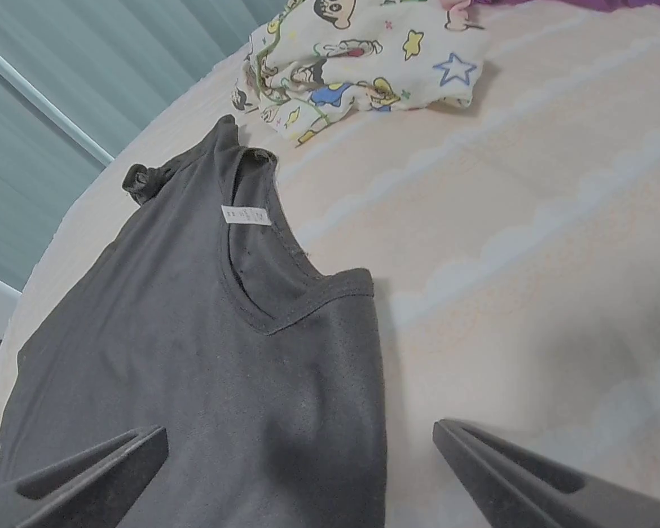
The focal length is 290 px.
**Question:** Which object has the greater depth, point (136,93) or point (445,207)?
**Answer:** point (136,93)

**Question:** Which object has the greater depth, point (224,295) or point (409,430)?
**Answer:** point (224,295)

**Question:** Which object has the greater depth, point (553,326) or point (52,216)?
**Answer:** point (52,216)

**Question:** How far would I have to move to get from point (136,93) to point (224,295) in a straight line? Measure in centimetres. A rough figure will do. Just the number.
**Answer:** 159

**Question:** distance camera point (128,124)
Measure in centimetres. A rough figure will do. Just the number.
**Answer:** 124

